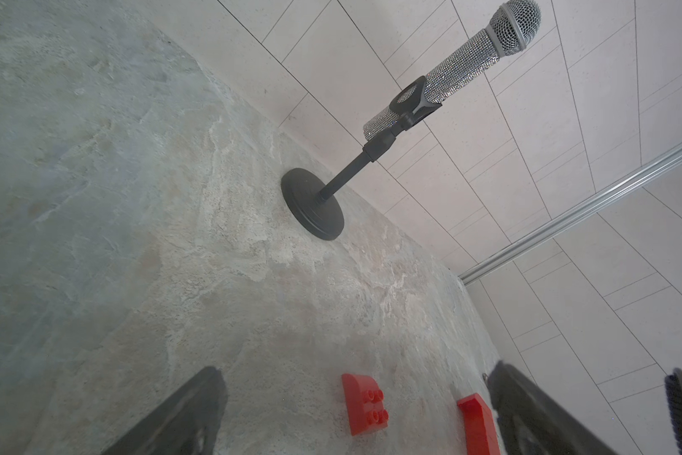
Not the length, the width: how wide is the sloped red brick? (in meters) 0.036 metres
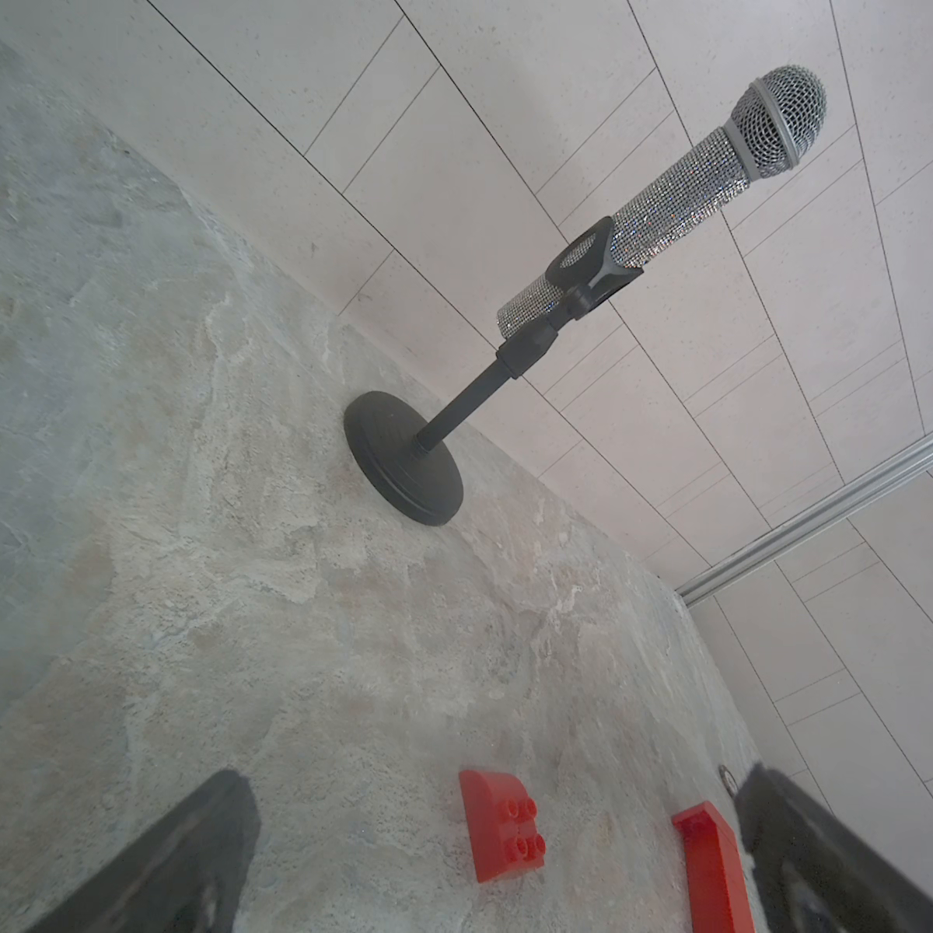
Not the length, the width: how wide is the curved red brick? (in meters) 0.036 metres
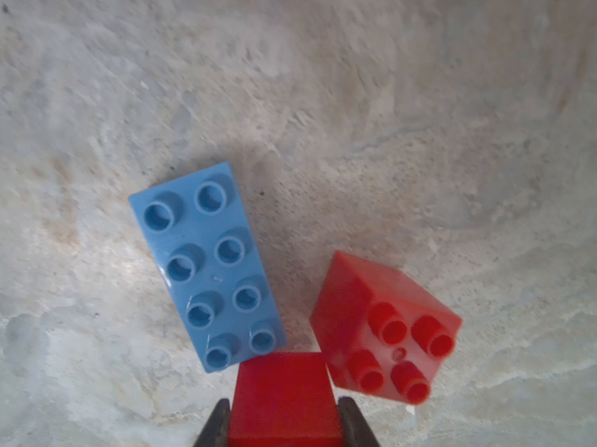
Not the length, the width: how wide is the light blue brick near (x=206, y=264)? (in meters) 0.029 metres
